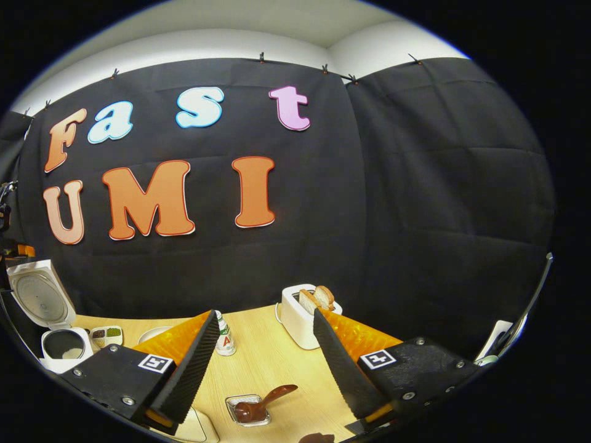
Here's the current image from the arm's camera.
* **the worktop seen at [260, 363] compared to point [213, 131], nearer:** the worktop seen at [260, 363]
* **depth to point [364, 321]:** 0.915 m
* **measured depth of point [401, 275]:** 0.774 m
* **camera depth of point [307, 223]:** 0.829 m
* **point [288, 176] depth value:** 0.764 m
* **measured distance point [288, 176] to the worktop seen at [260, 363]:** 0.748 m
